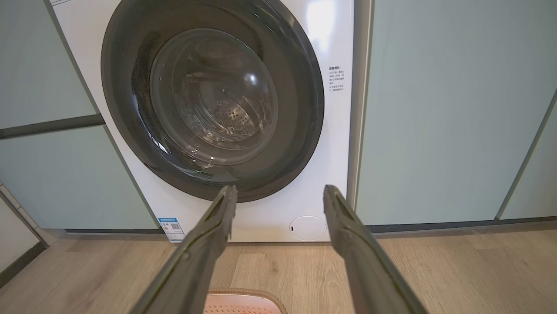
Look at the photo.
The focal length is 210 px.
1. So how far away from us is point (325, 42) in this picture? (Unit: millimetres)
426 mm
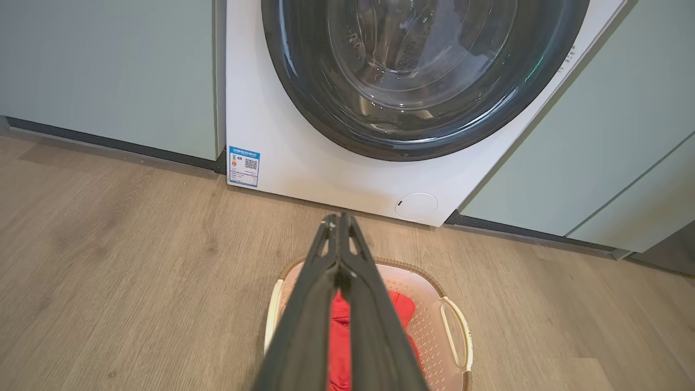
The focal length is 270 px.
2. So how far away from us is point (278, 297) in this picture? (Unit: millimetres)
378 mm
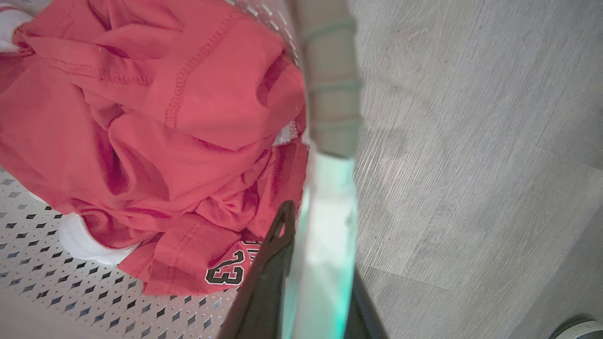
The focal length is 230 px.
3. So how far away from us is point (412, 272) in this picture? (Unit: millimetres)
406 mm
